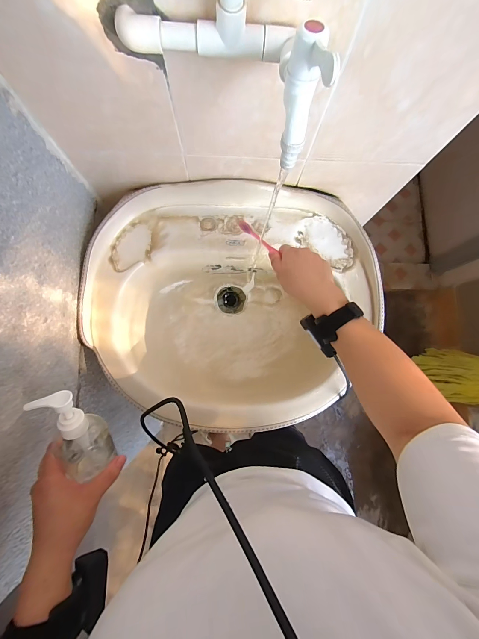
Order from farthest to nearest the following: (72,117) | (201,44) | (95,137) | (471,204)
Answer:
(471,204) > (95,137) > (72,117) > (201,44)

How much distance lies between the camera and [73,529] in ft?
1.026

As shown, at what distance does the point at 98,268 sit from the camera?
530 mm

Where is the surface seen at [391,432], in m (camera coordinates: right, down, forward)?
(0.170, 0.126, 0.324)

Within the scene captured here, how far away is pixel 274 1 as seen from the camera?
0.250 meters

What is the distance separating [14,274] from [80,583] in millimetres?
373

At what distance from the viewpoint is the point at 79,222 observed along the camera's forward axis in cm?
52.5

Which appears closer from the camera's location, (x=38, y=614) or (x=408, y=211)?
(x=38, y=614)

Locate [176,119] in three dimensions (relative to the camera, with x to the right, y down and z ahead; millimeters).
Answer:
(-86, -276, 385)

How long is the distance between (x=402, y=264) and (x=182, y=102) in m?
1.327

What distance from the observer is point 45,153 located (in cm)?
41.5

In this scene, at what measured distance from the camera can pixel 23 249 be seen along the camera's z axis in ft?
1.237

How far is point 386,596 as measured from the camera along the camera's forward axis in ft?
0.574

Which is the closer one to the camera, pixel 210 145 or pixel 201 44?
pixel 201 44

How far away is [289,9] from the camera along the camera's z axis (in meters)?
0.254

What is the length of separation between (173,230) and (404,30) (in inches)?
16.23

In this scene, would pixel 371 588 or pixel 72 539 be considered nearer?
pixel 371 588

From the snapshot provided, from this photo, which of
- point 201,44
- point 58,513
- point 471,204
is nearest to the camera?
point 201,44

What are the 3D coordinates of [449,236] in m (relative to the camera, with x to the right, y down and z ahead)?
(0.948, -0.376, 1.277)

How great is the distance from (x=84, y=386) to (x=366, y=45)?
2.141 ft

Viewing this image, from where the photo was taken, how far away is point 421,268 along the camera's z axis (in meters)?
1.334

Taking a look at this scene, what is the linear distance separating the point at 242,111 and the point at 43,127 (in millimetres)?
285

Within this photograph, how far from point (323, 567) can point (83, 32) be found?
50.7cm
